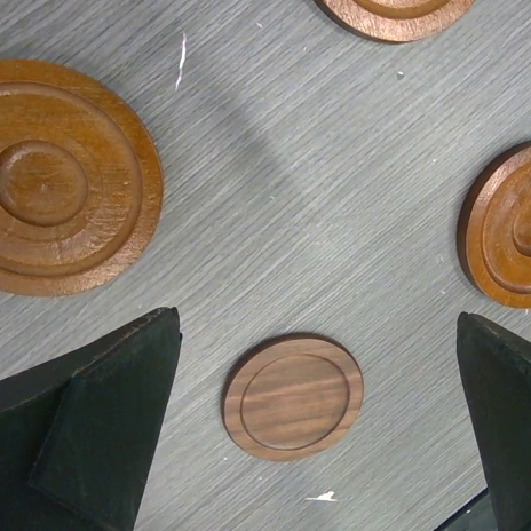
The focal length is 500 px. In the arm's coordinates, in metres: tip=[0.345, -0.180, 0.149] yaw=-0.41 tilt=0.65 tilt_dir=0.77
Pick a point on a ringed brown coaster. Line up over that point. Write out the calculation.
Ringed brown coaster: at (26, 161)
Where the gripper would land: (253, 227)
Gap right in the image: about -0.104 m
Gap up in the image: about 0.039 m
Image right, in the arm's axes = (cos(yaw), sin(yaw)) = (cos(-0.41), sin(-0.41)) = (0.917, -0.399)
Image up, in the arm's axes = (-sin(yaw), cos(yaw)) = (0.399, 0.917)
Move = gap right * image right + gap up * image up = -0.104 * (0.917, -0.399) + 0.039 * (0.399, 0.917) = (-0.080, 0.077) m
Goal = tip + move = (0.345, -0.180) + (-0.080, 0.077) = (0.265, -0.103) m
Length of the move = sqrt((-0.080)^2 + 0.077^2) = 0.111 m
Lined up already (within 0.02 m)? 0.111 >= 0.02, so no
